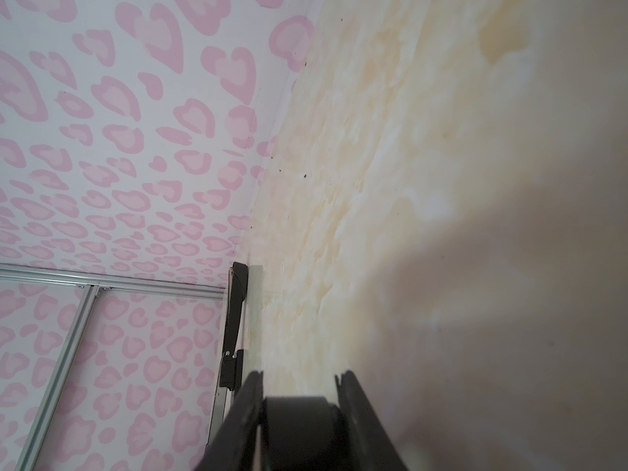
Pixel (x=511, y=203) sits 2.9 inches from the camera.
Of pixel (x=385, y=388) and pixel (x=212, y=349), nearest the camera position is pixel (x=385, y=388).
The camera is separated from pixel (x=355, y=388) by 3.3 inches.
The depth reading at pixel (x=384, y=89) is 5.6 inches.
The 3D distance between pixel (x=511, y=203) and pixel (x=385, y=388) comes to 3.0 inches.
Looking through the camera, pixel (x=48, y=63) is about 13.1 inches away.
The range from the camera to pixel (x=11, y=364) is 25.1 inches.
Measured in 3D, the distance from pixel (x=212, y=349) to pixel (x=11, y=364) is 19.7 inches.
